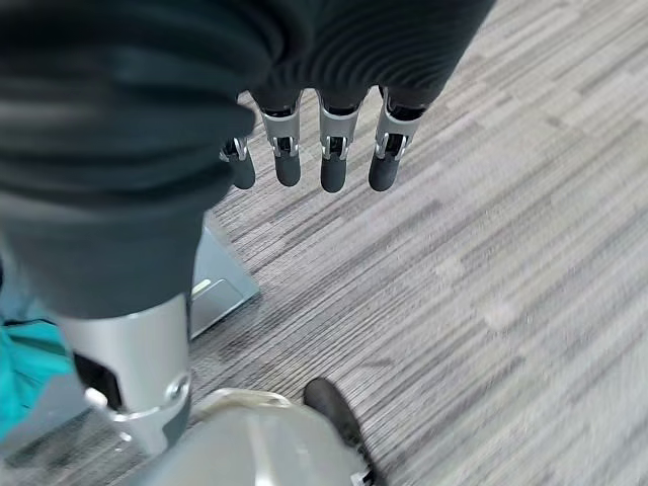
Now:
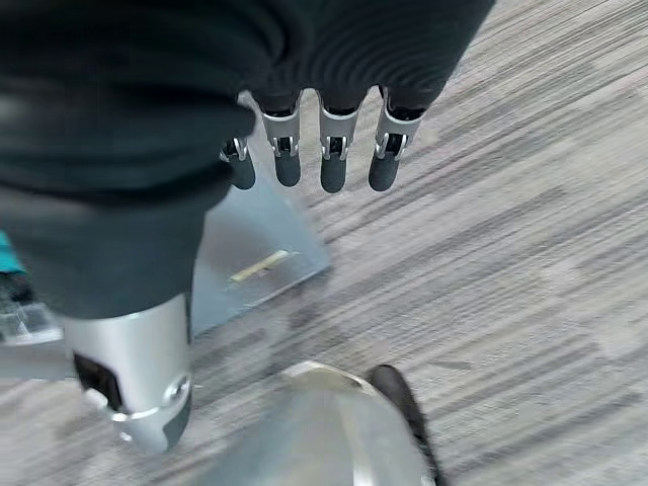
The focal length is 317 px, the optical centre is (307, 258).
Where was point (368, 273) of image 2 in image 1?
[294, 294]
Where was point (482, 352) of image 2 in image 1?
[400, 346]
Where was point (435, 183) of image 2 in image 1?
[342, 208]
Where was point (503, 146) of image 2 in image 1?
hidden
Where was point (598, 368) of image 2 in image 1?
[489, 340]
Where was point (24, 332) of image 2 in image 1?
out of view
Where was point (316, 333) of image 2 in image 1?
[252, 360]
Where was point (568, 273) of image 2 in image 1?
[454, 266]
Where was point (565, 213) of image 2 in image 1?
[444, 219]
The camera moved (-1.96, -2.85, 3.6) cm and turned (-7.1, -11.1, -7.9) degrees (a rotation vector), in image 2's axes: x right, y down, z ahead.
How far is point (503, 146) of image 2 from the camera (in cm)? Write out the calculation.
Match in image 1: hidden, so can't triangulate
Depth ≈ 56.3 cm
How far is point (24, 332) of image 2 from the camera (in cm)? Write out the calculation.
Match in image 1: out of view, so can't triangulate
Depth ≈ 39.3 cm
